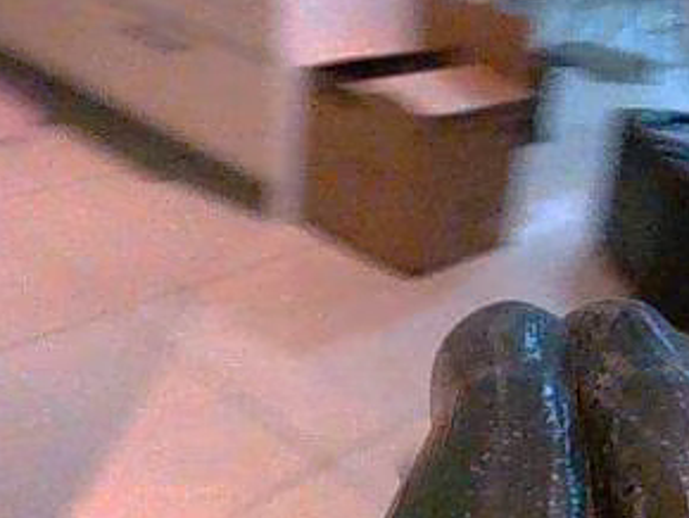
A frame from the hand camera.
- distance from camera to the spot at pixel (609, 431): 7 cm.
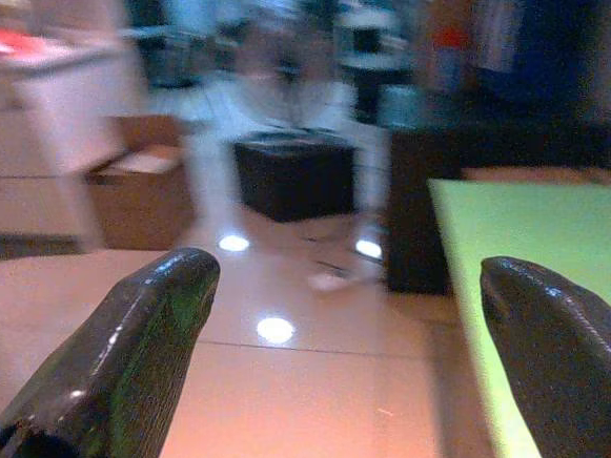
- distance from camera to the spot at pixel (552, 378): 7 cm.
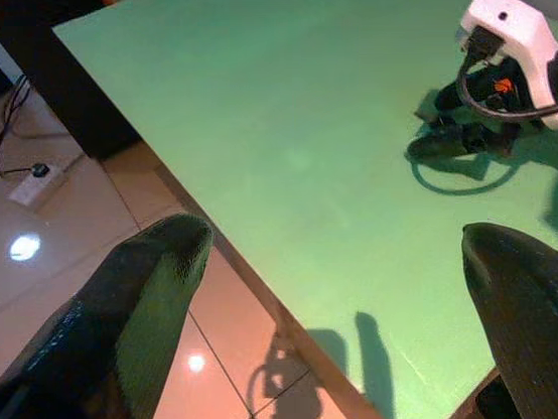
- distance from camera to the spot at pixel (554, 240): 30 cm.
